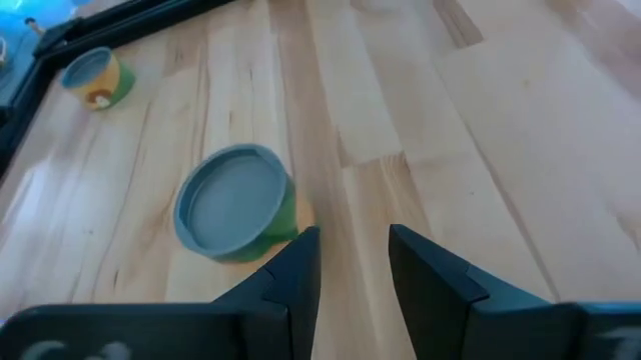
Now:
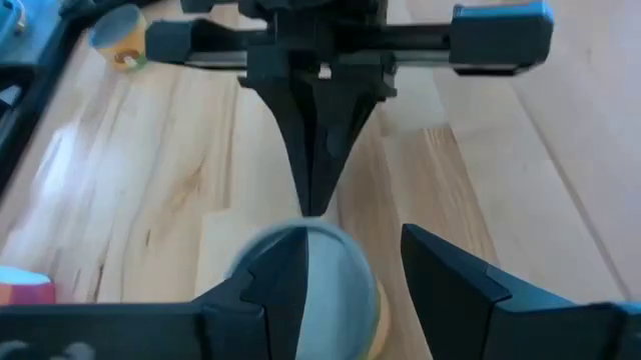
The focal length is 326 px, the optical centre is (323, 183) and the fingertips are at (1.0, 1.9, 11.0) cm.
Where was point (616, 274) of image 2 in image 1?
[551, 283]
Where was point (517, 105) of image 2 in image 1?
[465, 134]
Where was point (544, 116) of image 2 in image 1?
[489, 144]
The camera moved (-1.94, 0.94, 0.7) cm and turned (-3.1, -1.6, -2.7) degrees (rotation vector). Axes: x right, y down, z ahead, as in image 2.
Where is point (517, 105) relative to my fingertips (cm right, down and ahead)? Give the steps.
Same point in image 1: (465, 134)
Lens distortion: small
With the camera's turn undone = (465, 134) rotated by (3.1, 1.6, 2.7) degrees = (480, 122)
Parallax in x = 480 - 517 = -37 px
Pixels from centre = 480 - 323 = 157 px
Depth = (focal length · move right - pixels from centre · move ahead) / parallax = (326 · (-1.94) - 157 · 0.7) / (-37) = (-632.44 - 109.9) / (-37) = -742.34 / (-37) = 20.1 cm
Right of the camera = (x - centre x) · depth / focal length = (517 - 323) · 20.1 / 326 = 12.0 cm
Down from the camera = (y - centre y) · depth / focal length = (105 - 183) · 20.1 / 326 = -4.8 cm
Offset = (right, down, depth) - fingertips = (12.0, -4.8, 20.1) - (1.0, 1.9, 11.0) = (11.0, -6.7, 9.1) cm
If I closed now, would that point be between the fingertips? no
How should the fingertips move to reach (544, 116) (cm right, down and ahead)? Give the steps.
Same point in image 1: (489, 144)
Lens distortion: small
With the camera's turn undone = (489, 144) rotated by (3.1, 1.6, 2.7) degrees = (504, 134)
Parallax in x = 504 - 544 = -40 px
Pixels from centre = 504 - 323 = 181 px
Depth = (focal length · move right - pixels from centre · move ahead) / parallax = (326 · (-1.94) - 181 · 0.7) / (-40) = (-632.44 - 126.7) / (-40) = -759.14 / (-40) = 19.0 cm
Right of the camera = (x - centre x) · depth / focal length = (544 - 323) · 19.0 / 326 = 12.9 cm
Down from the camera = (y - centre y) · depth / focal length = (116 - 183) · 19.0 / 326 = -3.9 cm
Offset = (right, down, depth) - fingertips = (12.9, -3.9, 19.0) - (1.0, 1.9, 11.0) = (11.9, -5.8, 8.0) cm
If I closed now, would that point be between the fingertips? no
